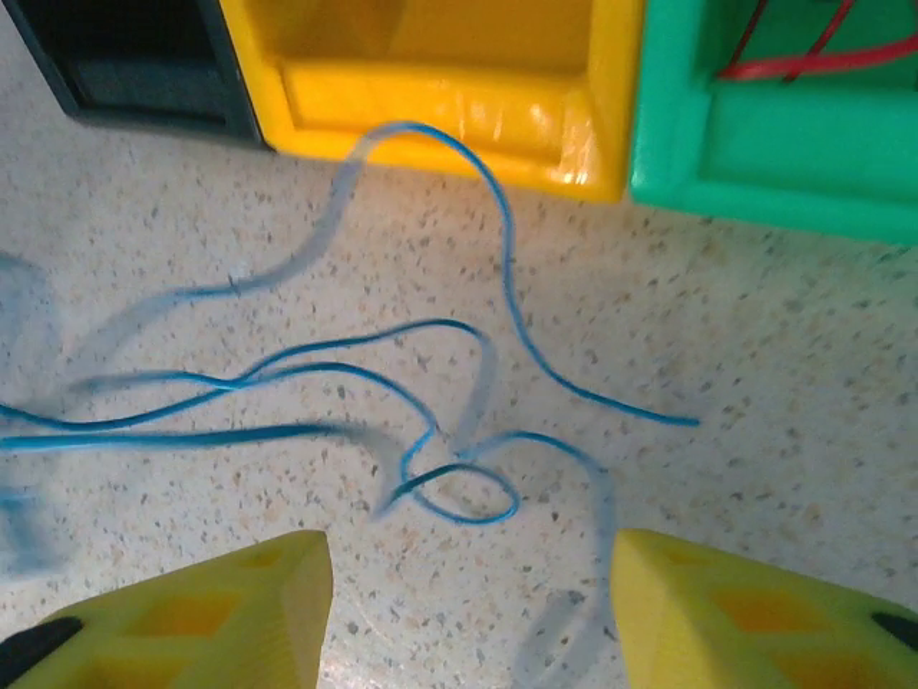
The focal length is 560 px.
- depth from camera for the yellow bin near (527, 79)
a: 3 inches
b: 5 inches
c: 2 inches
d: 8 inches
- b
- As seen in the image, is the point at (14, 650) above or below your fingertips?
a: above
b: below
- b
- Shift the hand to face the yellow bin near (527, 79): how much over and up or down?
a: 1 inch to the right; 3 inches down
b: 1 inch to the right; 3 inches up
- b
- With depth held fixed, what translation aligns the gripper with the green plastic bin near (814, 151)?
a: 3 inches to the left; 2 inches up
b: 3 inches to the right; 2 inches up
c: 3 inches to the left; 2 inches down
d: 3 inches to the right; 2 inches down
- b
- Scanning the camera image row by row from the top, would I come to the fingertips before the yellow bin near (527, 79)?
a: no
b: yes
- a
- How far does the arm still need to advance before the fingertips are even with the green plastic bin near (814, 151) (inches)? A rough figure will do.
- 2 inches
